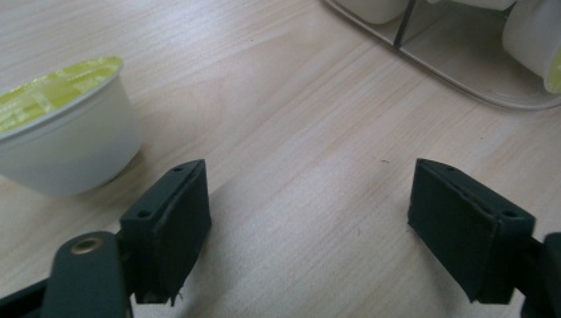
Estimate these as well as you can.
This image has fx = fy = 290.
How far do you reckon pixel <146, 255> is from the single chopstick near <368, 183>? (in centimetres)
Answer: Single chopstick not found.
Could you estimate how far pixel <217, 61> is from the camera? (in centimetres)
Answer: 14 cm.
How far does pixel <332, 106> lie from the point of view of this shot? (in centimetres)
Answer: 13 cm.
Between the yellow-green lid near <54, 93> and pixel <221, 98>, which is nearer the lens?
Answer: The yellow-green lid near <54, 93>.
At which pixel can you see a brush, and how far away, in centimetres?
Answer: Brush not found.
